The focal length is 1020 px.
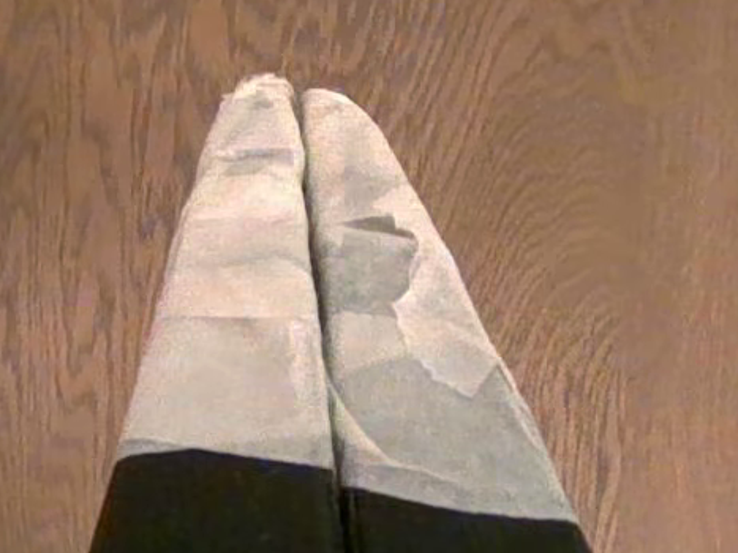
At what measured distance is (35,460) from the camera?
57.2 centimetres

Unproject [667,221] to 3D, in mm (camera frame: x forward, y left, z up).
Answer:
(642, -174, 34)

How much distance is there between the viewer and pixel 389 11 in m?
0.610

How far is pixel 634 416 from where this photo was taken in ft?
2.096

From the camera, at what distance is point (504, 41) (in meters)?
0.623

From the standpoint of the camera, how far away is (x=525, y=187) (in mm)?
625

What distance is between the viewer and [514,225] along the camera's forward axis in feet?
2.047

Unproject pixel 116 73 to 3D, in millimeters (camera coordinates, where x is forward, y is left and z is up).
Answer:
(580, 149, 120)

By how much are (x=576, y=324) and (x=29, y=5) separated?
374 millimetres

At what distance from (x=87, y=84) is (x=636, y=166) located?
33.1 cm

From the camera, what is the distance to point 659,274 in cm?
64.1

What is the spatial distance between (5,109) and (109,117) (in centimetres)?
6.2

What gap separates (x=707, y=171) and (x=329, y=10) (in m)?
0.246

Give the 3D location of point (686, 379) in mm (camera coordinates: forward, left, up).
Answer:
(645, -182, -59)

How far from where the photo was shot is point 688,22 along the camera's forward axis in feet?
2.120

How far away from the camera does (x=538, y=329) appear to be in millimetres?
626
